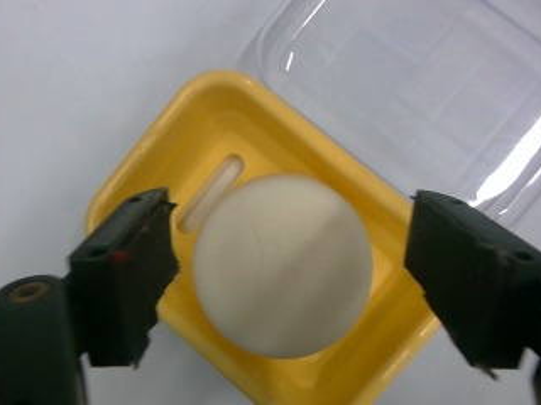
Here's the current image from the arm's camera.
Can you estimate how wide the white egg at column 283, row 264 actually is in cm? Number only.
6.3
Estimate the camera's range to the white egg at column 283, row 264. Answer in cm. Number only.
12.5
